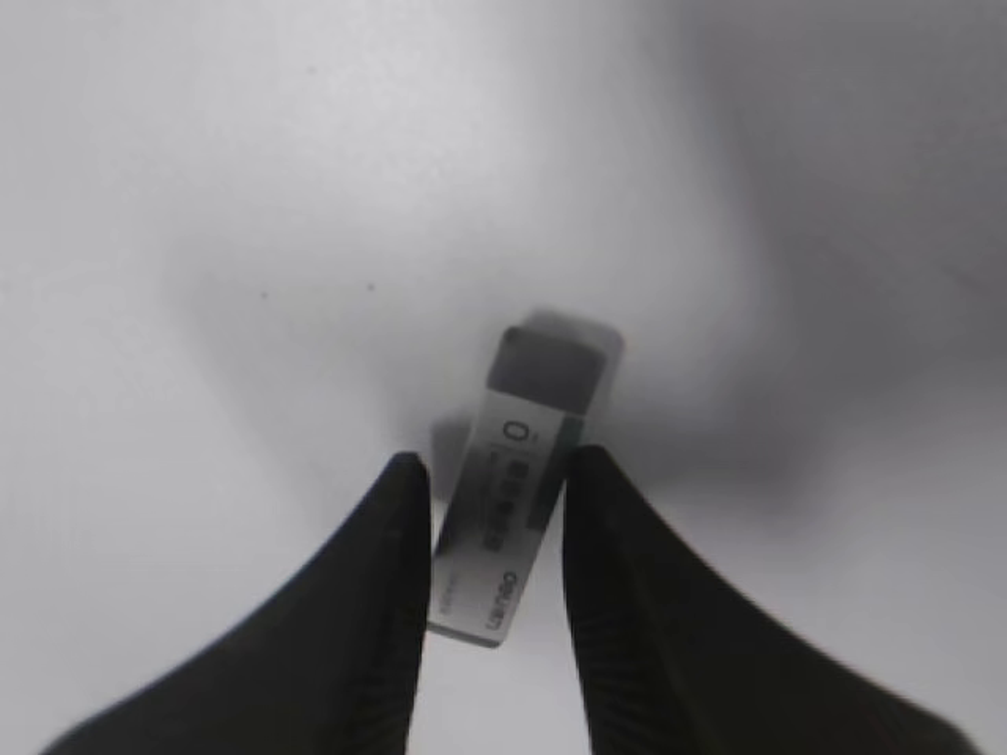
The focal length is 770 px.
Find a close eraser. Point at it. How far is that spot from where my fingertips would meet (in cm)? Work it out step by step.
Where the fingertips would meet: at (499, 509), depth ≈ 12.1 cm
Close eraser: at (515, 489), depth ≈ 11.5 cm
Forward = object depth - fingertip depth = 11.5 - 12.1 = -0.6 cm
Right of the fingertips ≈ 0.2 cm
Down from the fingertips ≈ -0.4 cm
Straight-line distance = √(forward² + right² + down²) = √((-0.6)² + 0.2² + (-0.4)²) = 0.7 cm
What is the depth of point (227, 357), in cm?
12.5
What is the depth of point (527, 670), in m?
0.146
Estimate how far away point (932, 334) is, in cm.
11.4
